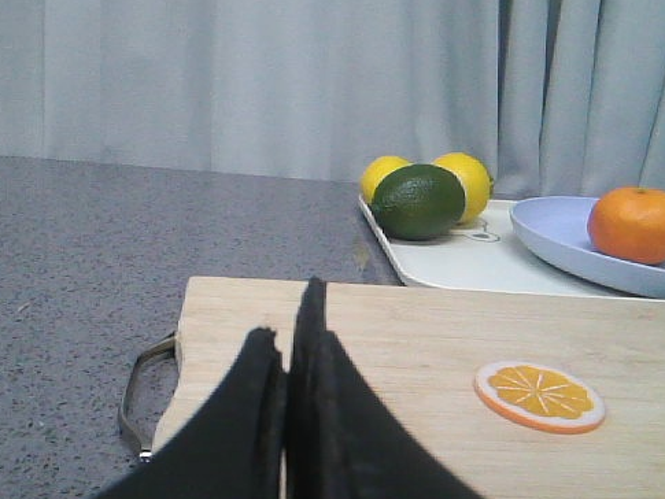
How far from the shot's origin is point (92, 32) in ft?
2.304

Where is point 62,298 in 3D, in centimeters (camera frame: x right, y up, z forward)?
(-16.5, -3.0, 40.6)

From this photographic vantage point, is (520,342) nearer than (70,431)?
No

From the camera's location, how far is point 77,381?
0.319m

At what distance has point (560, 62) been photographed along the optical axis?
782 mm

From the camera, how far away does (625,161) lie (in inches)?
32.85

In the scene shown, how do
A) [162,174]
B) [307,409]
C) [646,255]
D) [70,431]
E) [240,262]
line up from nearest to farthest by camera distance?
[307,409], [70,431], [240,262], [646,255], [162,174]

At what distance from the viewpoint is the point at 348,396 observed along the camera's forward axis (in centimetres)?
9.5

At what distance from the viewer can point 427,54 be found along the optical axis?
758mm

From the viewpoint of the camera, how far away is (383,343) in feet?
1.183

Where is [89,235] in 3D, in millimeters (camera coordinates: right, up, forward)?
(-192, 11, 526)

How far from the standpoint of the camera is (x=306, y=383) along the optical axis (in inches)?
4.28

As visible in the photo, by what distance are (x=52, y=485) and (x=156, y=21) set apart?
574mm

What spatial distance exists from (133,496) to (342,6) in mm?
721

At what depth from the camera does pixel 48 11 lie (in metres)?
0.689

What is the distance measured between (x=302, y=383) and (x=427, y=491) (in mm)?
42

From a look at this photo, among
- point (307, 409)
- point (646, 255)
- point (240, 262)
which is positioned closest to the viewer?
point (307, 409)

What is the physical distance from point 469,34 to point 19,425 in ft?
2.051

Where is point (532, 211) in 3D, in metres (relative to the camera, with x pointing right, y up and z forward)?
(0.188, 0.036, 0.646)

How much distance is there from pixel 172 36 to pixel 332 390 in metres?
0.693

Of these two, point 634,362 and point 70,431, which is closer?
point 70,431

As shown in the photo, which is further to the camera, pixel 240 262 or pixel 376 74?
pixel 376 74

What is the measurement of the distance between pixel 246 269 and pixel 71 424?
0.216 m
